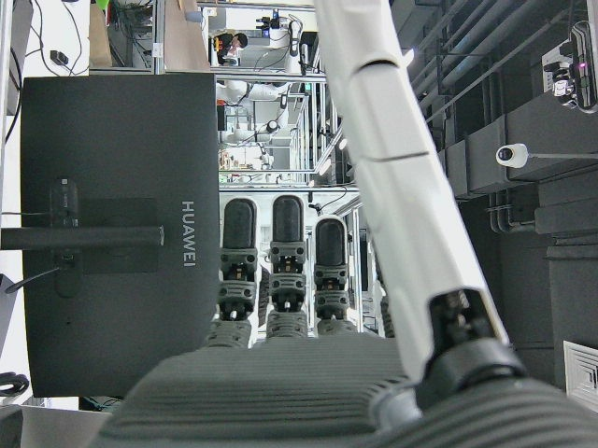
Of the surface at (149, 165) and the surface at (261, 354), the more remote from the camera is the surface at (149, 165).
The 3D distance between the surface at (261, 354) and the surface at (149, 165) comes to 25.3 inches.
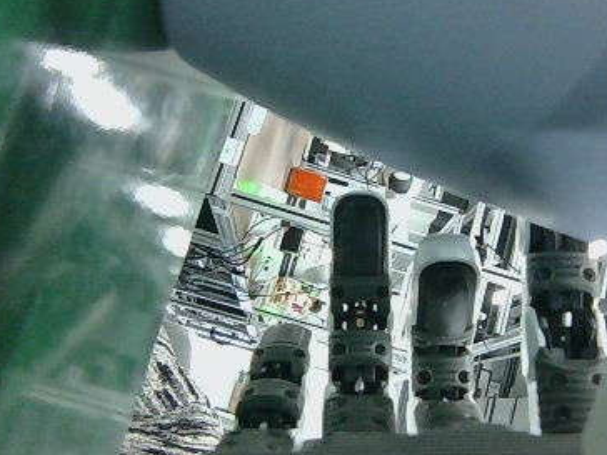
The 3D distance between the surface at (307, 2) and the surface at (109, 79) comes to 1.3 inches.
